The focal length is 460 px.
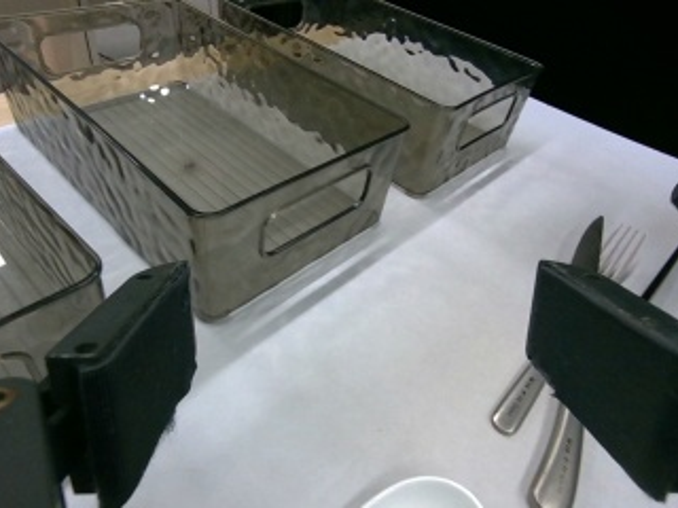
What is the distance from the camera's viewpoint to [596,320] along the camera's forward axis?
0.079 meters

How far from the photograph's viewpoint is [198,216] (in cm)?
19.2

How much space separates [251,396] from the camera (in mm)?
218

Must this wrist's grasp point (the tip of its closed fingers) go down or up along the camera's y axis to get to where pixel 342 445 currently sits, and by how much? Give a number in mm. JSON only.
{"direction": "down", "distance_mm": 80}

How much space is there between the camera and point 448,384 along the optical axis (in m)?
0.241

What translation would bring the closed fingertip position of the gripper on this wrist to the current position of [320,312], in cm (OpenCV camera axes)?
(-1.7, 2.6, 14.9)

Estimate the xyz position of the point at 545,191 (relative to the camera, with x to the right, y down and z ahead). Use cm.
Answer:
(17.4, -5.3, 39.3)

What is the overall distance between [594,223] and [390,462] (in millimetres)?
239

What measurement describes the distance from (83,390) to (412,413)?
18.8 cm

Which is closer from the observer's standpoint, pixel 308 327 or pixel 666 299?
pixel 308 327

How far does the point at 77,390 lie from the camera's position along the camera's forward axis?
62 mm

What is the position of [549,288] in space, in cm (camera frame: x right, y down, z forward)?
(4.1, 0.7, 9.1)

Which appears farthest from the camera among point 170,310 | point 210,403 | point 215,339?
point 215,339

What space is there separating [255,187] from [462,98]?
24.0 cm

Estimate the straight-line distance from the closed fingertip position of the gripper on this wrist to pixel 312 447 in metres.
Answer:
0.122

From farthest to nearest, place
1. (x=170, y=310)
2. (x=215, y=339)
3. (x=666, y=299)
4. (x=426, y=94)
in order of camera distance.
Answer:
(x=426, y=94) > (x=666, y=299) > (x=215, y=339) > (x=170, y=310)

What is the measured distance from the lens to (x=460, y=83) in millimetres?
448

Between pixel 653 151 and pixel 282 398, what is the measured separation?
18.40 inches

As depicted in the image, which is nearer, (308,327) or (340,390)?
(340,390)

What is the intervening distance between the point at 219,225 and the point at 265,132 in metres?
0.202

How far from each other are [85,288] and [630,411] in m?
0.160

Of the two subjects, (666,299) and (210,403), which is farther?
(666,299)

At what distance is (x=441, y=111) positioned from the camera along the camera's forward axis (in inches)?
12.10

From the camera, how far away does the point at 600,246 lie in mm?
327

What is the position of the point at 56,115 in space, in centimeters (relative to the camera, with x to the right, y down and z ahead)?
(-16.7, -8.2, 26.4)

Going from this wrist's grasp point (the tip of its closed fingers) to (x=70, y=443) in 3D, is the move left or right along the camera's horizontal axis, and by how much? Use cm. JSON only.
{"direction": "left", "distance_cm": 4.4}

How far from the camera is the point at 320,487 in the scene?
193 mm
